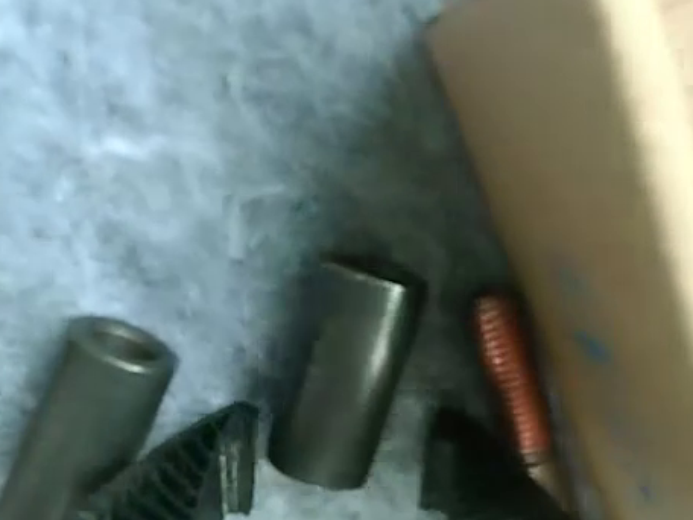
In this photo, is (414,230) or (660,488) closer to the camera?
(660,488)

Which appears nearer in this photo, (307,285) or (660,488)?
(660,488)

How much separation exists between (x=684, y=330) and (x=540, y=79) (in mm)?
29

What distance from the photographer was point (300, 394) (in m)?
0.108

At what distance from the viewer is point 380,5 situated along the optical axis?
10.7 centimetres

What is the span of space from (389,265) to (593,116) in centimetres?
5.3

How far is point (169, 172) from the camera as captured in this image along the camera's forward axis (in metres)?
0.107

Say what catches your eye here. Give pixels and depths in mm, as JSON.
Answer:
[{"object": "sleeve", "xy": [345, 377], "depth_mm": 105}, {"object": "cardboard box", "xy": [599, 231], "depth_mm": 75}, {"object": "bolt", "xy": [509, 377], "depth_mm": 114}]

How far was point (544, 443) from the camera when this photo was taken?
0.117 m

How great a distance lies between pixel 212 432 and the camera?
108mm

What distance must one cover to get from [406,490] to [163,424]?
4.6cm

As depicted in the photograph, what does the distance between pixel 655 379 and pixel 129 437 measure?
0.236 ft

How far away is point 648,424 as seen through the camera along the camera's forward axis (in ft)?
0.278

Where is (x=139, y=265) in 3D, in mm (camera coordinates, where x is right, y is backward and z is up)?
(-34, -110, -1)

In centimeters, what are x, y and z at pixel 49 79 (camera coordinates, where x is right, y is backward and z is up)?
(-4.5, -10.3, 2.7)

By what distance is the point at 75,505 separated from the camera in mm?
101

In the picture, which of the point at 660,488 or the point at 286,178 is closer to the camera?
the point at 660,488

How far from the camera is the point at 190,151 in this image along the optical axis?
0.352ft
